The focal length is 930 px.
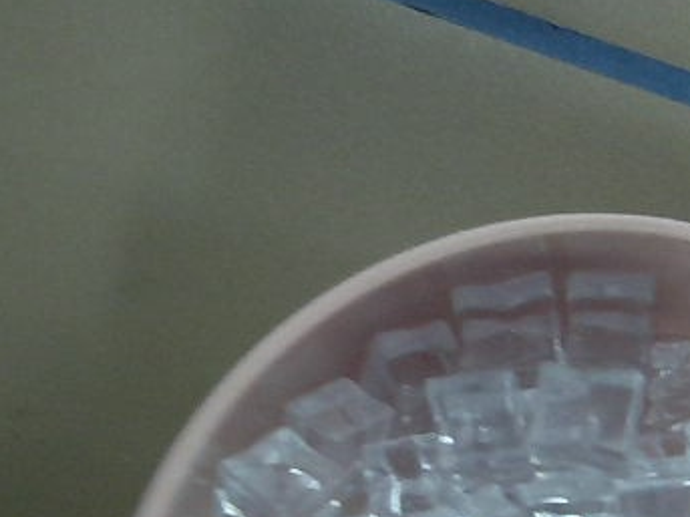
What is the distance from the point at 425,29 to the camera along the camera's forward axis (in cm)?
28.5

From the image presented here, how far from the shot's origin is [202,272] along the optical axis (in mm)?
279

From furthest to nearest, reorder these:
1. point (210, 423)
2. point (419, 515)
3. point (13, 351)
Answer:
point (13, 351) > point (419, 515) > point (210, 423)

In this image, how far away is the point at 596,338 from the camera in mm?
225

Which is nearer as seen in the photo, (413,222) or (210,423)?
(210,423)

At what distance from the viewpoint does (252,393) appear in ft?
0.635

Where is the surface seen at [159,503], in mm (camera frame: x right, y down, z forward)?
(-36, 48, 181)

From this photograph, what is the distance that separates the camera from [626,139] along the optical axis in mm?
287

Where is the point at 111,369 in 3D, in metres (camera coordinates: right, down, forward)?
(-0.069, 0.033, 0.277)

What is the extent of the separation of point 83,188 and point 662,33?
0.597 feet

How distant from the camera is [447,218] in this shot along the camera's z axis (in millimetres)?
284

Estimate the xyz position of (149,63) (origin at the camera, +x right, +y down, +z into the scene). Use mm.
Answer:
(-58, -58, 281)

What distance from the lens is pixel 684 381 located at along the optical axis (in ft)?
0.776

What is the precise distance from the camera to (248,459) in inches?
8.88

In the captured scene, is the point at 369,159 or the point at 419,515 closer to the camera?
the point at 419,515

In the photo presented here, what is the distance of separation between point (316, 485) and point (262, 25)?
13.8 centimetres

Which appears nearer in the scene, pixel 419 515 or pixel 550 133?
pixel 419 515

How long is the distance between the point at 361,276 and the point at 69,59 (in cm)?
14.1

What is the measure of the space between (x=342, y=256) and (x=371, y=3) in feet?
0.251

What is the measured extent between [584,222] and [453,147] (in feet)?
0.331

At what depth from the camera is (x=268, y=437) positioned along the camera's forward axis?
0.230 m

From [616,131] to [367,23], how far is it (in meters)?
0.083

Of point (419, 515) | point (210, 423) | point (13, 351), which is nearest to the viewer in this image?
point (210, 423)
